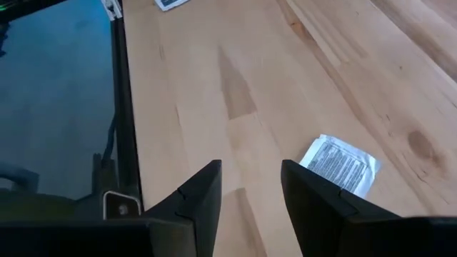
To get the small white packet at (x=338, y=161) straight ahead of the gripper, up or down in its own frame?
down
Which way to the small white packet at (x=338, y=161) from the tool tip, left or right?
right
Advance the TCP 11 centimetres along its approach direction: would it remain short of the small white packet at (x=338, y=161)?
no
